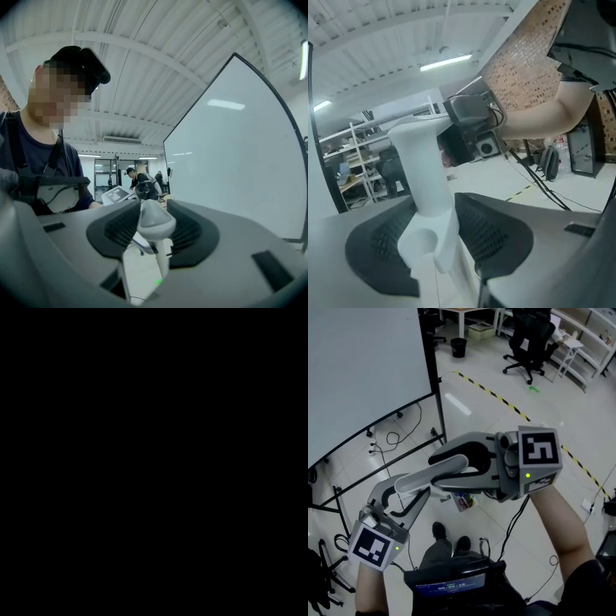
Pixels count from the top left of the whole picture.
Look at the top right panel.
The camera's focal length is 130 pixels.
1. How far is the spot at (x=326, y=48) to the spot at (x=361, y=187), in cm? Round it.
I get 309 centimetres.
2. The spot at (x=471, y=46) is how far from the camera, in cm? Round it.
Roughly 255 centimetres.
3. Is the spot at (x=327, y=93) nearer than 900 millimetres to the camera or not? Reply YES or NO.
NO
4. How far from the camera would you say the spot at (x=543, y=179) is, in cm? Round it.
It's roughly 190 centimetres from the lens.
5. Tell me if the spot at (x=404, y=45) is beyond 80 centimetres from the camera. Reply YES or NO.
YES
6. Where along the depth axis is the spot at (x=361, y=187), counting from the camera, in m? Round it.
The depth is 2.67 metres.
